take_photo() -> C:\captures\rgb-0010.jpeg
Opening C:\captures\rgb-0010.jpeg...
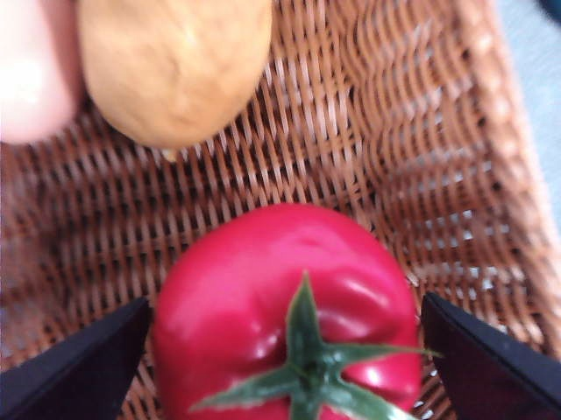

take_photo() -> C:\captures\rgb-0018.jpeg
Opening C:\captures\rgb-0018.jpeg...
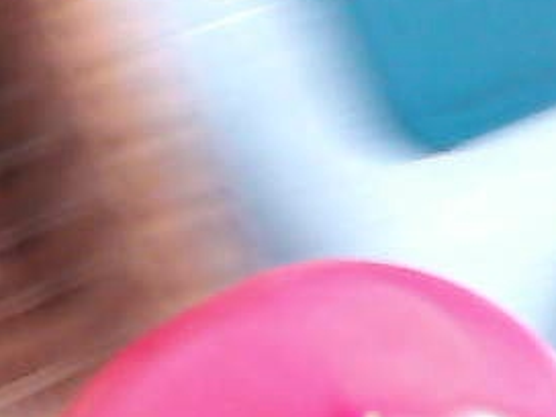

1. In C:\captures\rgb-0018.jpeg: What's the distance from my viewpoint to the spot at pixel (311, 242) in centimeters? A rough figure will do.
30
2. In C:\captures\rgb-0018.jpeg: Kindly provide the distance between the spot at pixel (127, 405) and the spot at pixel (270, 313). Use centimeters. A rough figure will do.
2
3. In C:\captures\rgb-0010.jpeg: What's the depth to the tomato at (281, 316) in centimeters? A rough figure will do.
9
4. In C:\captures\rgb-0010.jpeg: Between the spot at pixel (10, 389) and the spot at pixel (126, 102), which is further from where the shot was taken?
spot at pixel (126, 102)
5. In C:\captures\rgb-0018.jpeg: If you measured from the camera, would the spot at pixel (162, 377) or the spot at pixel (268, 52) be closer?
spot at pixel (162, 377)
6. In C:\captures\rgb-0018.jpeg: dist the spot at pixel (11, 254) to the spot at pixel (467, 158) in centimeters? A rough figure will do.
15
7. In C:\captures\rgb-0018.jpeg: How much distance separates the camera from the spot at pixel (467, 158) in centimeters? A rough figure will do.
31
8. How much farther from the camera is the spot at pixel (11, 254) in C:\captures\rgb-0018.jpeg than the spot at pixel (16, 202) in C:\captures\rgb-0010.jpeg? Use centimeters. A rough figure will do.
13
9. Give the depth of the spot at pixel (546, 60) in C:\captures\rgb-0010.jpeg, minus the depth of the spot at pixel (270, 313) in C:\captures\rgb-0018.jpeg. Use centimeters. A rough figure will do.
8
